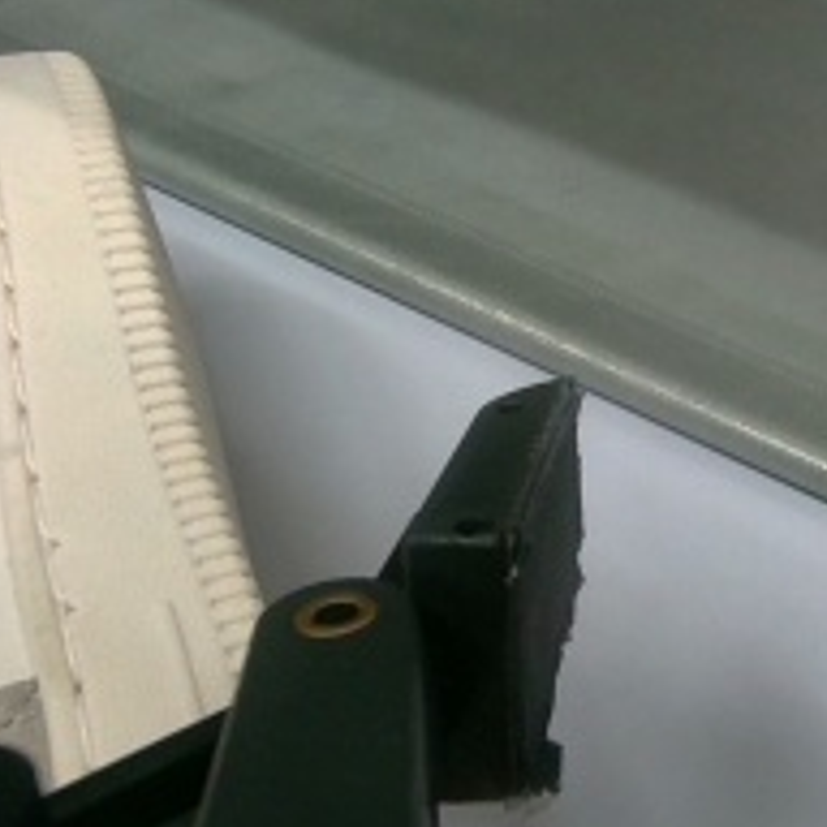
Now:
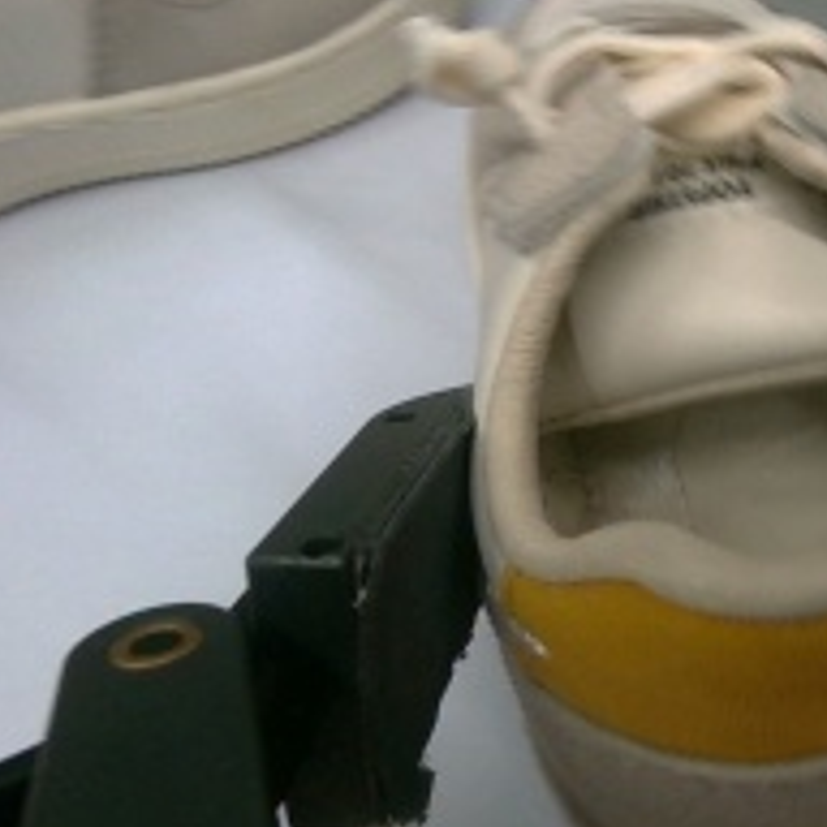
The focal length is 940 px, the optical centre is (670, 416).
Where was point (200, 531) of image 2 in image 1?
out of view
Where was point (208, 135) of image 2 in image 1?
out of view
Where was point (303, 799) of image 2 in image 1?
on the gripper
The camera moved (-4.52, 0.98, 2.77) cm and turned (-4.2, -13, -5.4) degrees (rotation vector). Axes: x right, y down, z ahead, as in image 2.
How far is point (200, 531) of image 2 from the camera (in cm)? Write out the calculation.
In image 1: out of view, so can't triangulate
Estimated depth ≈ 14.1 cm
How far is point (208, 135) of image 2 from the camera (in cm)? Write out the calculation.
In image 1: out of view, so can't triangulate
Estimated depth ≈ 18.1 cm
